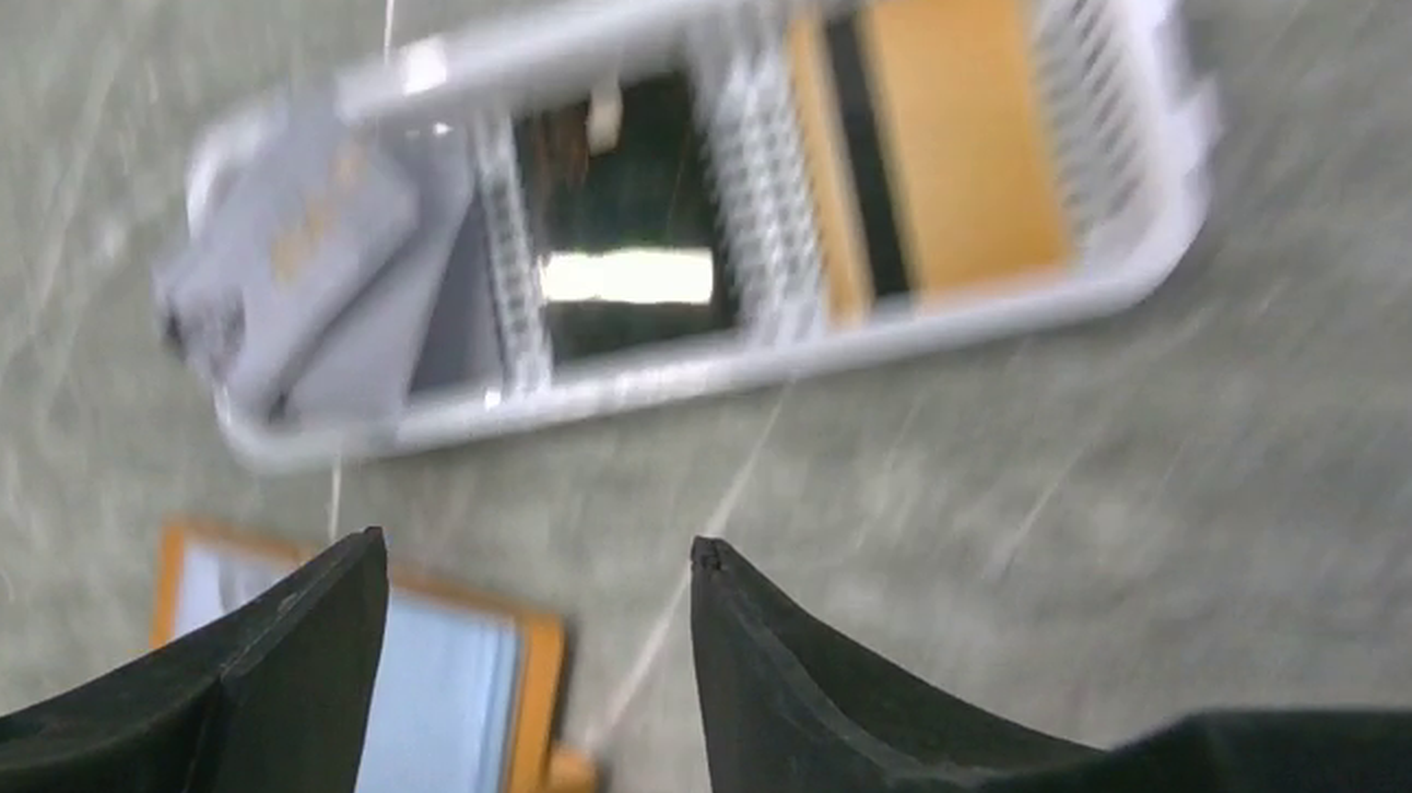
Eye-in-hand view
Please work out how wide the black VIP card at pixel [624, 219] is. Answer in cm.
About 5.7 centimeters across.
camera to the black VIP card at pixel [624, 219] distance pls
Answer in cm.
I'd estimate 28.4 centimeters.
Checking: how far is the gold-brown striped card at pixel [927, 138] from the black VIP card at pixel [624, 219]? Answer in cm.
My estimate is 8.7 centimeters.
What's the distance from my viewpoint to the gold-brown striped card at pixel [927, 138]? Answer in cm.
The gold-brown striped card at pixel [927, 138] sits about 25.0 centimeters away.
